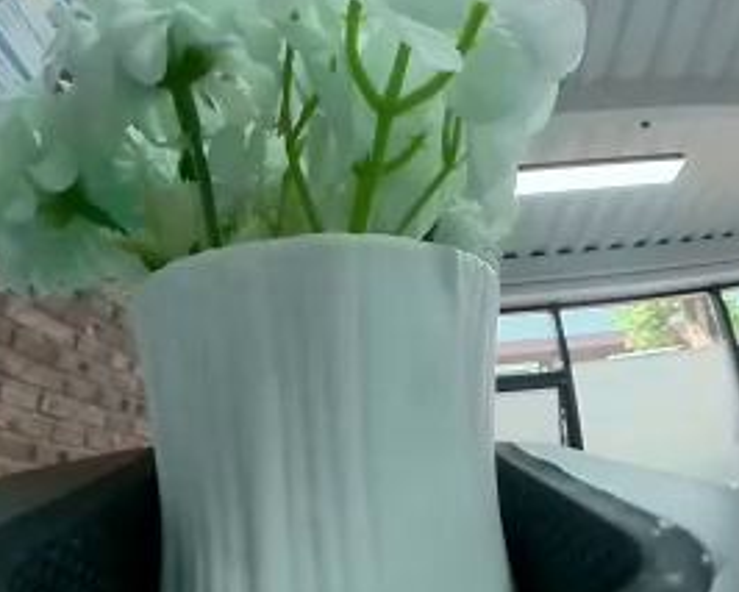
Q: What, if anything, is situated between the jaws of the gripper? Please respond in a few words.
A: A ribbed white vase
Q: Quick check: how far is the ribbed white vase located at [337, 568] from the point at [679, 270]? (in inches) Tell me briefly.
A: About 169.8 inches apart.
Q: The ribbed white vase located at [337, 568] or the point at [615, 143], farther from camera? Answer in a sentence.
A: The point at [615, 143] is further.
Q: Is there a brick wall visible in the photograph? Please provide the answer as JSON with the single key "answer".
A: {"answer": "yes"}
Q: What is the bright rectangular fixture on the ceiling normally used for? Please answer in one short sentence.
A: It is normally used to illuminate a room.
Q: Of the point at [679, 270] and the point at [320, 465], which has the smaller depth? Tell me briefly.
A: The point at [320, 465].
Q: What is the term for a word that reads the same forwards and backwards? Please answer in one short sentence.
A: Such a word is called a palindrome.
